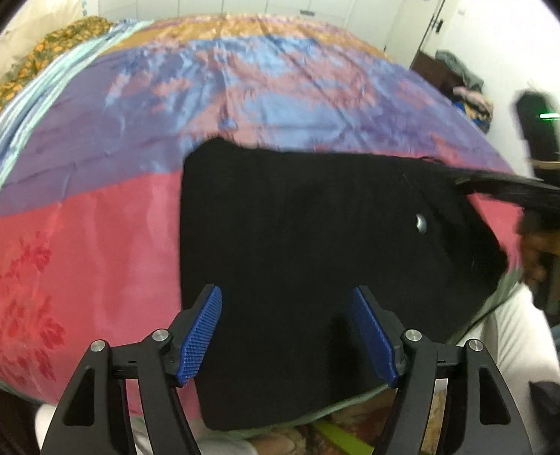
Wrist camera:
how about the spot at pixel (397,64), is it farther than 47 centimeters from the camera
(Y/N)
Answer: Y.
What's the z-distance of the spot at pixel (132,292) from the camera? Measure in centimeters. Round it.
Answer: Somewhere near 16 centimeters.
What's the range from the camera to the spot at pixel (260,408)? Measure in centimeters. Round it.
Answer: I'd say 11 centimeters.
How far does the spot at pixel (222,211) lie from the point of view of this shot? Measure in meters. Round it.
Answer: It's 0.19 meters away.
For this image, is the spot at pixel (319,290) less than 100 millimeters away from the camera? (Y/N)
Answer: N.
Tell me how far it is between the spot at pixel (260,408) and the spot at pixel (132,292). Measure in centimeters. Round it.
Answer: I'd say 13 centimeters.
